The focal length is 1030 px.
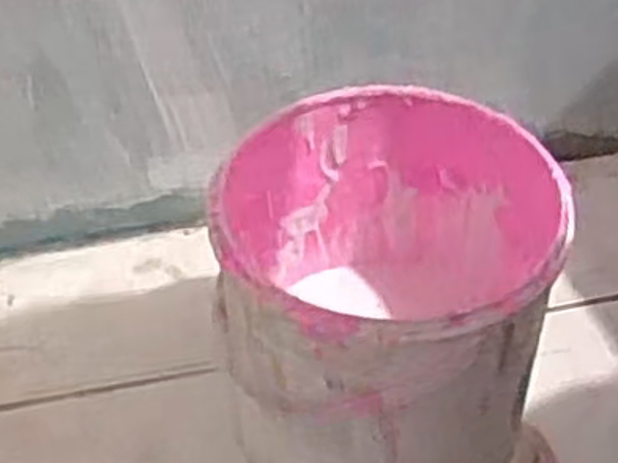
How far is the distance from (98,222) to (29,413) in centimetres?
15.3

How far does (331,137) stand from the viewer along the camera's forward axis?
0.588m

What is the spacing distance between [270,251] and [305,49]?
0.146 meters

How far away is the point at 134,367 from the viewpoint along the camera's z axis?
26.17 inches

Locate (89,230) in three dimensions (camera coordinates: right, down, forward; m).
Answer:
(-0.154, 0.000, 0.740)

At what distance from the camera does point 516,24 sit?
2.269ft

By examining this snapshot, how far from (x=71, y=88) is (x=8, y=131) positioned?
1.99 inches

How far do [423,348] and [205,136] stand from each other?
307 millimetres

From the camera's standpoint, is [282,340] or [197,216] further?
[197,216]

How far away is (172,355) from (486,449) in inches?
8.50

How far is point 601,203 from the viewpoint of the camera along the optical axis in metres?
0.778

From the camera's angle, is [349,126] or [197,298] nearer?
[349,126]

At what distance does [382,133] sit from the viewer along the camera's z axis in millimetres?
587

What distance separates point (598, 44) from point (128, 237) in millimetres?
356

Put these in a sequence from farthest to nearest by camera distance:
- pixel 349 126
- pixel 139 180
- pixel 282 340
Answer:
pixel 139 180, pixel 349 126, pixel 282 340

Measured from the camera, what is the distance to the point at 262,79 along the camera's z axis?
2.266 ft

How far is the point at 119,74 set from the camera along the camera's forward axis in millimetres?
667

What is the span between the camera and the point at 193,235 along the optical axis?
2.457 ft

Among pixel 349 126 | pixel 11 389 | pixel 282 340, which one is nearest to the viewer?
pixel 282 340

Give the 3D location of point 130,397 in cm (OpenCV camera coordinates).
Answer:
(-11.2, 10.5, 65.0)

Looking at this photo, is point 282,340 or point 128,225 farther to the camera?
point 128,225

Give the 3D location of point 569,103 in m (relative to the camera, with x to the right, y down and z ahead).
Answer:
(0.191, -0.094, 0.745)

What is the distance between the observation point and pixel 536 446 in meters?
0.589
